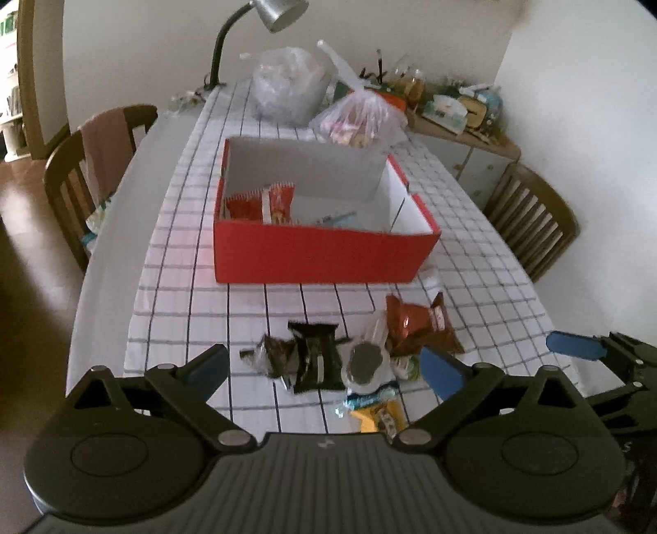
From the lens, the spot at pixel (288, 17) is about 612 millimetres away.
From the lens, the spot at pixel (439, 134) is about 954 millimetres away.
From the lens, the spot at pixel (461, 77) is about 1070 millimetres away.
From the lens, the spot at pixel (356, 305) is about 399 millimetres away.
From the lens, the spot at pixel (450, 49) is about 962 millimetres away.
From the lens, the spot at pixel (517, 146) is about 1098 millimetres away.
